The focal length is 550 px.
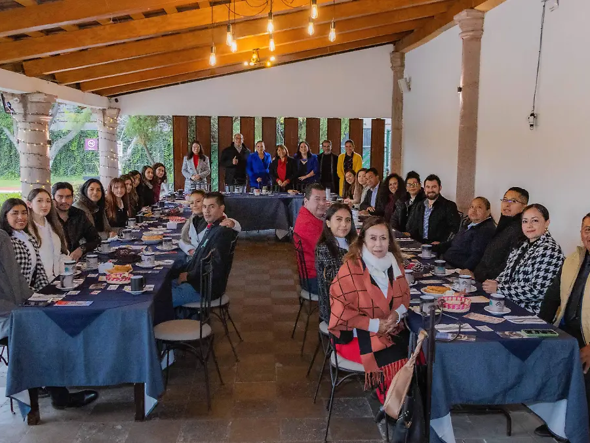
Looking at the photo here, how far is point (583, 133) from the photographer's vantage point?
5.18 m

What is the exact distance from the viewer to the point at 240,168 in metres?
11.4

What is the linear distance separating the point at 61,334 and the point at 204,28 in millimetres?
6071

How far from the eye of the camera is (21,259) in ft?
12.7

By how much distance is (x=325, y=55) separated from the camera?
12.8 meters

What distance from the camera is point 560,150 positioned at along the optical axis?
5.57 meters

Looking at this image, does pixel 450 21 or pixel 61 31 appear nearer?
pixel 61 31

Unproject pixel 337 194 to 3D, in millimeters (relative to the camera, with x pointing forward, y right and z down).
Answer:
(11115, 853, -542)

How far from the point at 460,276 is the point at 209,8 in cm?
494

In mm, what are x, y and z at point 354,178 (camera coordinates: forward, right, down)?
(9318, 1014, -731)

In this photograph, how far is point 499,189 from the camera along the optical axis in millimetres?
7076

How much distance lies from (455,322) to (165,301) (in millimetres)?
2222

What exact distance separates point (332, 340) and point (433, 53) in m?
8.13

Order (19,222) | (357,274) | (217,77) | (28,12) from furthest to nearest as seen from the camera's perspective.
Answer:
1. (217,77)
2. (28,12)
3. (19,222)
4. (357,274)

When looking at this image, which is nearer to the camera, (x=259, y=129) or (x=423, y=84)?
(x=423, y=84)

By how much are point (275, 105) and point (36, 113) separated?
6.23m

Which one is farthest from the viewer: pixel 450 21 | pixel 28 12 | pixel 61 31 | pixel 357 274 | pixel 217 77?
pixel 217 77

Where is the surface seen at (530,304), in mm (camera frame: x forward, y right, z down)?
(3693, 1580, 554)

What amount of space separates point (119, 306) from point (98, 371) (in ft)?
1.33

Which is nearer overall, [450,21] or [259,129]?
[450,21]

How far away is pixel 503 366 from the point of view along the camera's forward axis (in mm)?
2775

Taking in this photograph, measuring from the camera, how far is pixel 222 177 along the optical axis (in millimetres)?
13629

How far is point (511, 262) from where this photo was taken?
392cm
